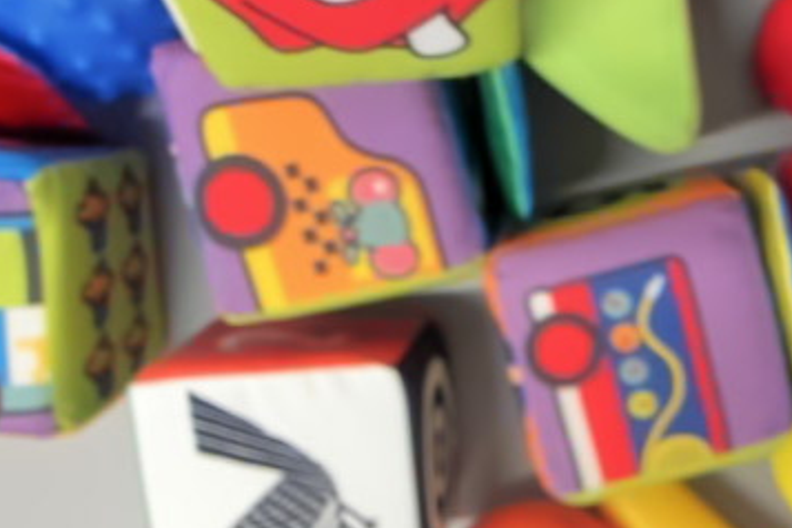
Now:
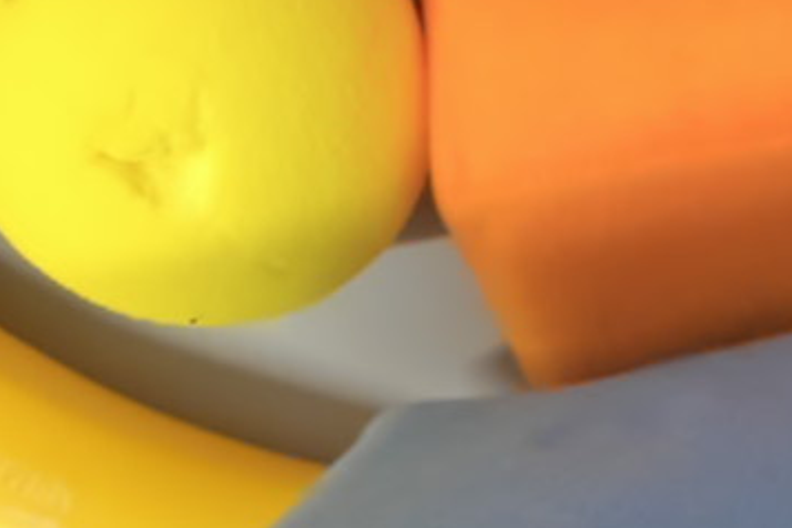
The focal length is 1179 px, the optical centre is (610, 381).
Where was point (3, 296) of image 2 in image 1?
[710, 498]
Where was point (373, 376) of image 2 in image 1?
out of view
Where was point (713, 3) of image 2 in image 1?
out of view
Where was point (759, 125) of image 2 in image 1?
out of view
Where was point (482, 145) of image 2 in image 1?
out of view
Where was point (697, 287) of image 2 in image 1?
out of view
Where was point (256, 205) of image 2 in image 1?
out of view
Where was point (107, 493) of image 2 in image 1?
out of view
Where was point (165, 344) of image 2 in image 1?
out of view
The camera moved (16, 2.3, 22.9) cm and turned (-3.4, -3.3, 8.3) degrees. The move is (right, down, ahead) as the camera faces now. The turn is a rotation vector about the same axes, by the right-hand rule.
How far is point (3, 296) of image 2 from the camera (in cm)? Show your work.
Match in image 1: (710, 498)
Lens distortion: small
With the camera's turn undone = (710, 498) rotated by (3.4, 3.3, -8.3) degrees = (789, 408)
Disparity in x = 789 - 3 = 786 px
Pixels from centre = 789 - 610 = 179 px
Depth = (focal length * move right - pixels from centre * move ahead) / disparity = (1179 * 16 - 179 * 22.9) / 786 = (18864 - 4099.1) / 786 = 14764.9 / 786 = 18.8 cm
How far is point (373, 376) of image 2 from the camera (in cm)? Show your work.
Match in image 1: out of view, so can't triangulate
Depth: about 19.5 cm
